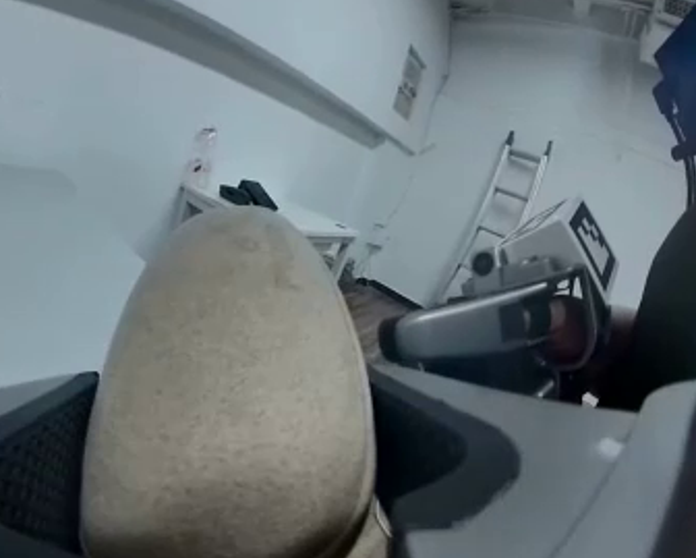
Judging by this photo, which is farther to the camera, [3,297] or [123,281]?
[123,281]

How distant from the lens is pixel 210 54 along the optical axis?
1.052 meters

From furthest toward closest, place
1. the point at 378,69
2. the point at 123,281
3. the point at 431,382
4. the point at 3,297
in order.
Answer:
the point at 378,69, the point at 123,281, the point at 3,297, the point at 431,382

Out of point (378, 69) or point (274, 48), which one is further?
point (378, 69)

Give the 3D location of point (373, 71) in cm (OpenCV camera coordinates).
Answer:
(25.9, -139.5, 193.7)

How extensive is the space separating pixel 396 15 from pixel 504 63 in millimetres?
1493

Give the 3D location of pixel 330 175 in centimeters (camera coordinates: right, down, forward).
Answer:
(-10.6, -76.1, 226.3)

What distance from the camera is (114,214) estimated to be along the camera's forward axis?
3.378ft

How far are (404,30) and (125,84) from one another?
2171mm

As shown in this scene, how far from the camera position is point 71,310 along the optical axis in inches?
12.14

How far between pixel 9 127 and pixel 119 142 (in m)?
0.426

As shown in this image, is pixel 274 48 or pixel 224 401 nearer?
pixel 224 401

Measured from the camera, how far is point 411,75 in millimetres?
2419

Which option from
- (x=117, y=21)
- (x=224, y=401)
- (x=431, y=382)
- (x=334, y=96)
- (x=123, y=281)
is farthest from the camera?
(x=334, y=96)

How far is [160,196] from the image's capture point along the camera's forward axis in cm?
118.7

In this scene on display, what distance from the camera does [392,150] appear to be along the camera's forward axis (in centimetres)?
283.3

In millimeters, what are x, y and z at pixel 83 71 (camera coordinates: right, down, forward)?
(-867, -719, 663)

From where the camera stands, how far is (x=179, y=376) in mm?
68

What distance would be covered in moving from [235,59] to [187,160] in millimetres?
546

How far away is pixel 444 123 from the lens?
309.3cm

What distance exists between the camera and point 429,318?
173 millimetres

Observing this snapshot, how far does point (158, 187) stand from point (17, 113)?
2.189ft

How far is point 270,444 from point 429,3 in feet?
11.060
